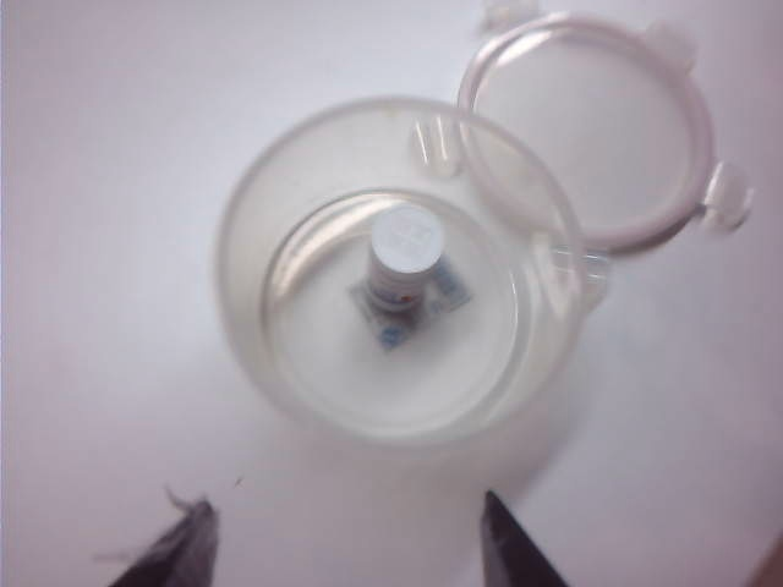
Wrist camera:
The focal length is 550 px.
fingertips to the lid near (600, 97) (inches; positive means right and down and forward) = 5.1, -0.8, 11.7
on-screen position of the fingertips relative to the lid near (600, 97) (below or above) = below
